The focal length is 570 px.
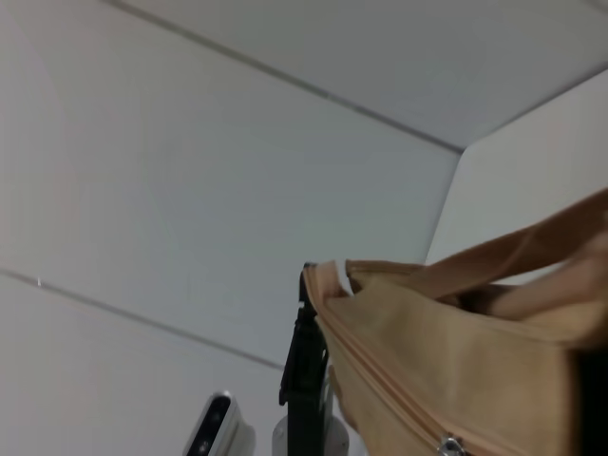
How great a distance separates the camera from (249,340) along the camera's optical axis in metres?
0.840

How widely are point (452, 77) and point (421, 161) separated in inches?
6.34

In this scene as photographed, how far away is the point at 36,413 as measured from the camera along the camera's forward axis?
0.786 m

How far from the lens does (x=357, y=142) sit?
87.0 cm

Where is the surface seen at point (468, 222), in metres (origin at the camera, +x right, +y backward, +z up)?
(0.209, -0.762, 0.009)

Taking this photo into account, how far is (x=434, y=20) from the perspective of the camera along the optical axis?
2.206ft

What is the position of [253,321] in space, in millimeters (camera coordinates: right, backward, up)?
(-84, -841, -135)

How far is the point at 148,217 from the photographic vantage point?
32.34 inches

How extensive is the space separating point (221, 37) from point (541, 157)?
486 millimetres

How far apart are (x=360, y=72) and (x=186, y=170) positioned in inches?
11.25

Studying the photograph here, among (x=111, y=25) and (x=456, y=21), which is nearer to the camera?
(x=456, y=21)

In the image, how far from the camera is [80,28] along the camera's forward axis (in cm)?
81.1

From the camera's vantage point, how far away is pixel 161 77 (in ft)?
2.714

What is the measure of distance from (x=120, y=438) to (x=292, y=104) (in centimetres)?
53.3

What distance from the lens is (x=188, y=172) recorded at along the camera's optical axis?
0.832 meters

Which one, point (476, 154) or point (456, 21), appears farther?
point (476, 154)

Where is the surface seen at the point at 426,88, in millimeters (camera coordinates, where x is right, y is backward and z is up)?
(160, -797, 194)

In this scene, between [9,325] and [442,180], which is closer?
[9,325]

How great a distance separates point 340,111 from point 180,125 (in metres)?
0.238

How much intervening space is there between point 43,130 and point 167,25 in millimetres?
231

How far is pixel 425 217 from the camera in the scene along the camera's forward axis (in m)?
0.879
